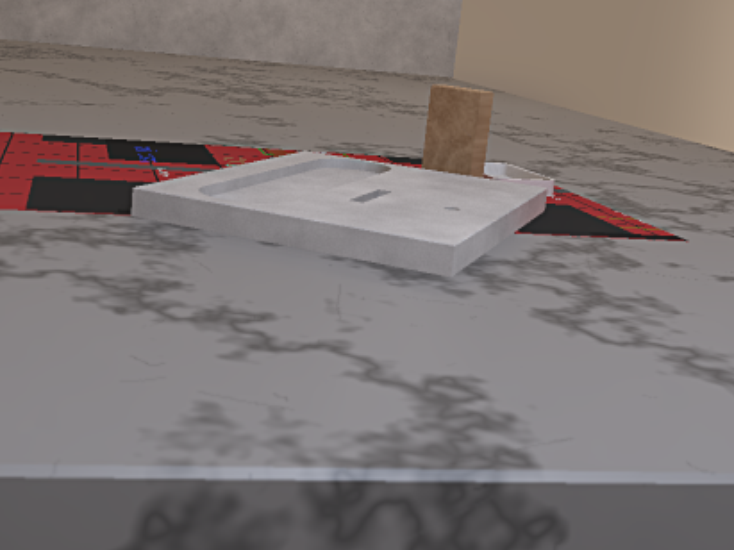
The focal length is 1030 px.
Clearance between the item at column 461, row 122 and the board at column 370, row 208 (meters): 0.004 metres
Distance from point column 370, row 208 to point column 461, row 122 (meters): 0.159 metres
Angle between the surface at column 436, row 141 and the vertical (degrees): 0°
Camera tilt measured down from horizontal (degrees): 14°
